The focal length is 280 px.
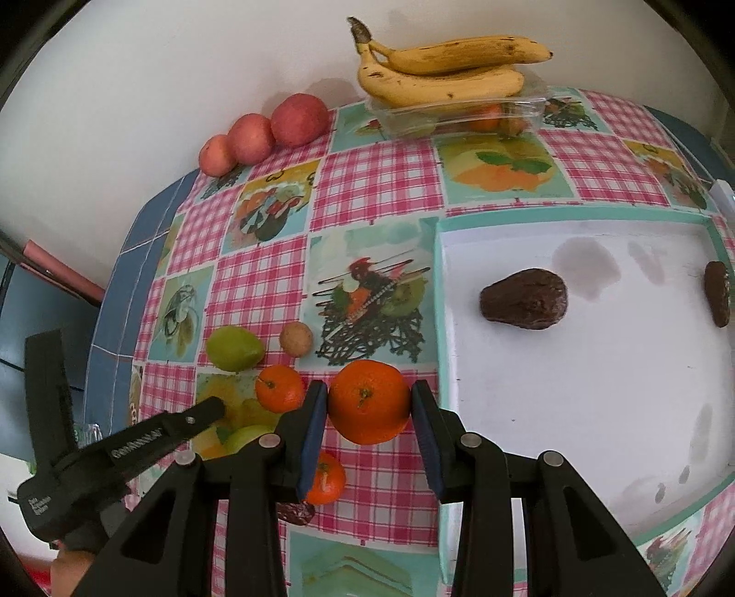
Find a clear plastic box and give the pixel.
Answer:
(528, 106)

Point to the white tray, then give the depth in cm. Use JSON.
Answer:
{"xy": [573, 391], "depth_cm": 13.9}

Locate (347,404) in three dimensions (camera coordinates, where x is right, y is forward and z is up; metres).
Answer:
(-0.007, 0.110, -0.036)

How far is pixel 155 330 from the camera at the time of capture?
303mm

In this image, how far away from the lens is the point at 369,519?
0.511ft

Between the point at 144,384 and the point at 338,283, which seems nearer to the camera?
the point at 338,283

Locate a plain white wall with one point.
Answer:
(161, 69)

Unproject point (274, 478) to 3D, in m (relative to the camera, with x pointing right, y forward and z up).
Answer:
(-0.024, 0.063, -0.043)

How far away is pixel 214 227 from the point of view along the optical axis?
0.317 m

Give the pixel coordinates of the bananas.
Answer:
(440, 69)

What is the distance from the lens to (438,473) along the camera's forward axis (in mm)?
67

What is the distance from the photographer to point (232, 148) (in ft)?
1.050

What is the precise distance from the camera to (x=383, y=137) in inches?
11.10

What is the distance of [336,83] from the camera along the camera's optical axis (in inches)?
12.25

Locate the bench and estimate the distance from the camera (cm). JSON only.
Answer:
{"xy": [377, 183], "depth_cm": 24.6}

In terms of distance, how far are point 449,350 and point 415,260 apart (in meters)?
0.076

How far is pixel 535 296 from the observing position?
140mm

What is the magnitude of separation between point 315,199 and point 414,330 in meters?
0.170

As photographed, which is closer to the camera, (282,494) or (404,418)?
(282,494)

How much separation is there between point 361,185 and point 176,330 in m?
0.268

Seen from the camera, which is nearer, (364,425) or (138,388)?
(364,425)

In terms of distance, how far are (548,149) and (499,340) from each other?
21.0 centimetres
